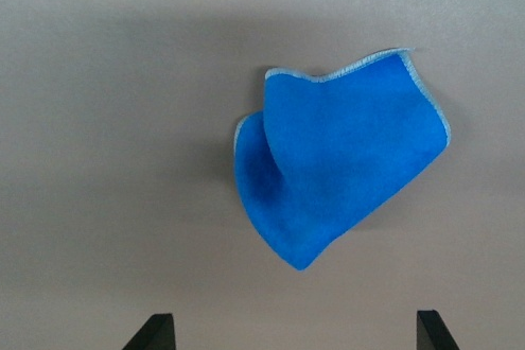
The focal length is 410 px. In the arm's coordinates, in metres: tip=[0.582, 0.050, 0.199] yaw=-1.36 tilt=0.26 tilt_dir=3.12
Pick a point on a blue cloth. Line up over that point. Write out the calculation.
Blue cloth: pixel (337, 140)
Where the gripper would land: (318, 187)
Gap right in the image ~ 0.013 m
Gap up in the image ~ 0.026 m
Image right, in the arm's axes = (cos(yaw), sin(yaw)) = (cos(-1.36), sin(-1.36)) = (0.209, -0.978)
Image up, in the arm's axes = (-sin(yaw), cos(yaw)) = (0.978, 0.209)
Move = gap right * image right + gap up * image up = 0.013 * (0.209, -0.978) + 0.026 * (0.978, 0.209) = (0.028, -0.007) m
Goal = tip + move = (0.582, 0.050) + (0.028, -0.007) = (0.610, 0.043) m
Distance to move = sqrt(0.028**2 + (-0.007)**2) = 0.029 m
Lined up before the move (within 0.02 m)? 0.029 >= 0.02, so no
